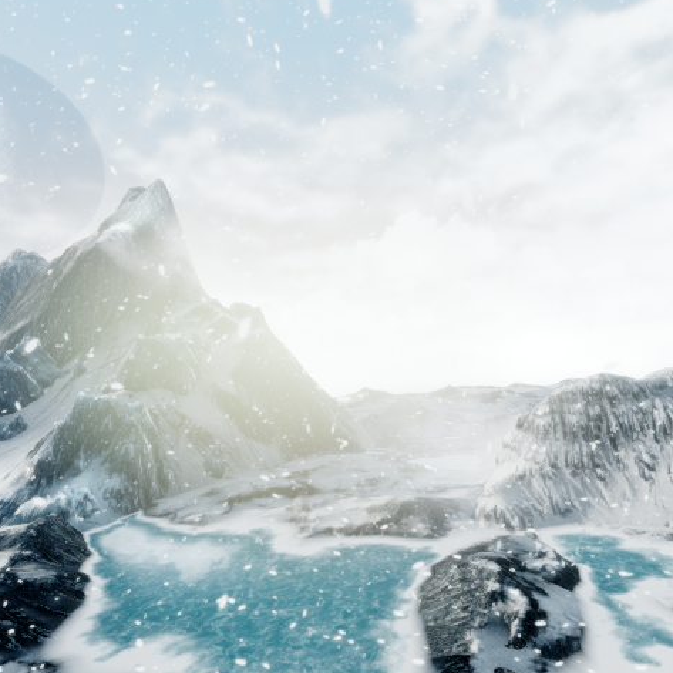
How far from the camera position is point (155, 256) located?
53332mm

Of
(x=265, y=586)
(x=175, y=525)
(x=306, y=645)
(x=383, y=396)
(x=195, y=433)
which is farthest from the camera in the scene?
(x=383, y=396)

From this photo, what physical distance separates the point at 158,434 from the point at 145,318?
71.6 ft

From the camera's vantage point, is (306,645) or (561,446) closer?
(306,645)

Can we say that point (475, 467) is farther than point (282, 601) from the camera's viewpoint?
Yes

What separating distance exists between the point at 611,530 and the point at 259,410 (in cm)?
2488

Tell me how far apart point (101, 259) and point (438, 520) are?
47.6m

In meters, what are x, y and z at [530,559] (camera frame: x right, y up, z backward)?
(5.47, -6.30, -12.75)

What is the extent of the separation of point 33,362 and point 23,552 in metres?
29.8

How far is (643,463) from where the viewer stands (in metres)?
17.4

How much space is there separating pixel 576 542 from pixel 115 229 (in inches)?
2273

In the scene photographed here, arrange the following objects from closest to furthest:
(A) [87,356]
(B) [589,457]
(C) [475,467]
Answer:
(B) [589,457]
(C) [475,467]
(A) [87,356]

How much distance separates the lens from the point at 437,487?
22.4 metres

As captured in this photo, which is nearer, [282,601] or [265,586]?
[282,601]

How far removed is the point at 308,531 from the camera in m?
17.8

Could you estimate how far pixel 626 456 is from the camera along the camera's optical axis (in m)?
18.0

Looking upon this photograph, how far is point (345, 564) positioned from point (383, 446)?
24.0m

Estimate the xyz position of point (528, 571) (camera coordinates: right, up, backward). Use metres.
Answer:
(5.08, -6.19, -11.93)

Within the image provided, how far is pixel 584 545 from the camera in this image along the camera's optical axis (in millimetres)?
14632

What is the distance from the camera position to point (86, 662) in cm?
1056

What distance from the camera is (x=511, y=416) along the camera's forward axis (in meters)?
42.9

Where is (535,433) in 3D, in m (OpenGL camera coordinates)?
(8.89, -4.32, -19.97)

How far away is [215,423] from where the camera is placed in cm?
3221
